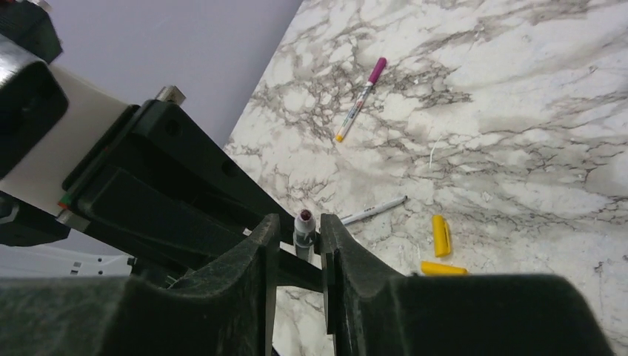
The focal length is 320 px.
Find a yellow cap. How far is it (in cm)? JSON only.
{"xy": [439, 224], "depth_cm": 31.8}
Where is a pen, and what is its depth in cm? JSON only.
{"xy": [380, 64], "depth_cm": 47.8}
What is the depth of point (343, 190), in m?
0.440
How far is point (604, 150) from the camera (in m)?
0.256
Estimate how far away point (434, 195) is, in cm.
34.5
